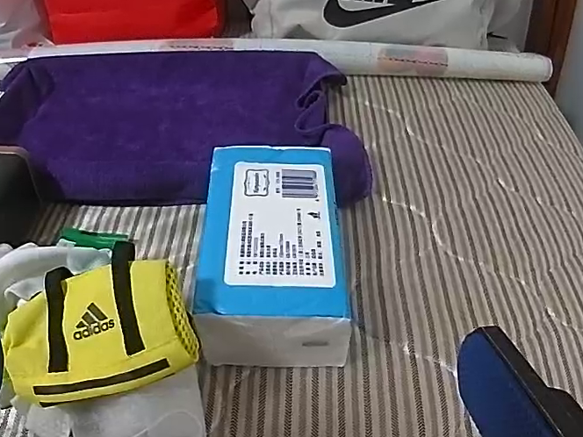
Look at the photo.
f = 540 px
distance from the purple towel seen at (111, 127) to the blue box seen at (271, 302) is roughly 30.4 cm
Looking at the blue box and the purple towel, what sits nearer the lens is the blue box.
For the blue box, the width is 8.8 cm.
